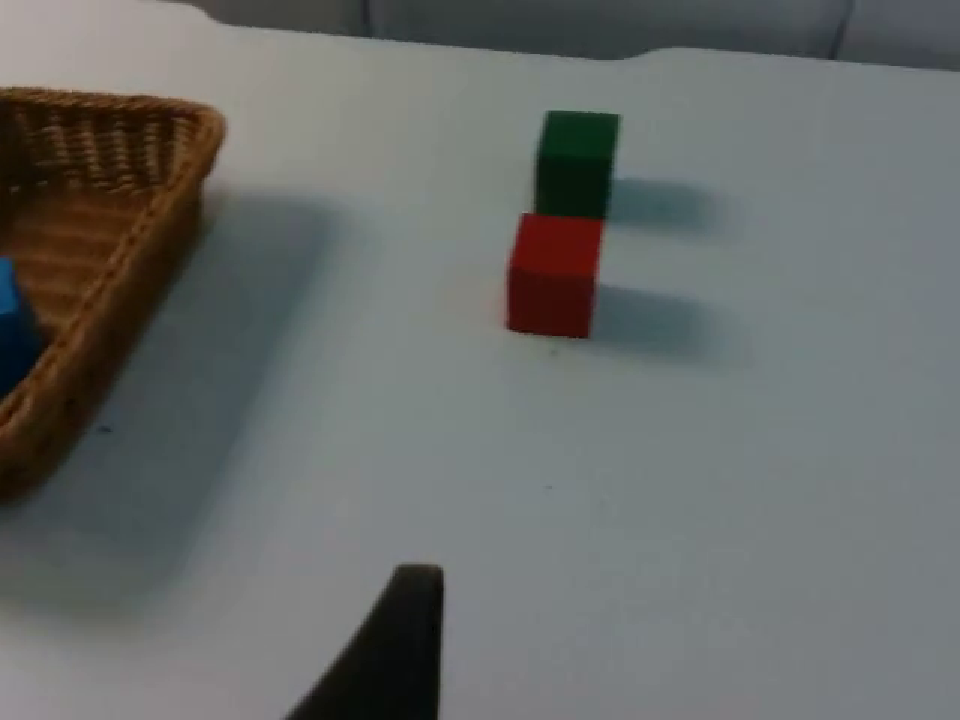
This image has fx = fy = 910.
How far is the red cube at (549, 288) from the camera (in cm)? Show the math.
True size ≈ 6.7 cm
Edge pixels: (544, 333), (559, 217)
Apparent size = √((559 − 544)² + (333 − 217)²) = 117 px
Distance from the camera = focal length × true size ÷ apparent size = 910 × 6.7 ÷ 117 = 52.1 cm
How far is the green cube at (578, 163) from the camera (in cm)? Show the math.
True size ≈ 4.8 cm
Edge pixels: (537, 159), (613, 168)
Apparent size = √((613 − 537)² + (168 − 159)²) = 77 px
Distance from the camera = focal length × true size ÷ apparent size = 910 × 4.8 ÷ 77 = 56.7 cm
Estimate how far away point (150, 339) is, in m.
0.546
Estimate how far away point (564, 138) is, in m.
0.583
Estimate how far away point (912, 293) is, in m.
0.551
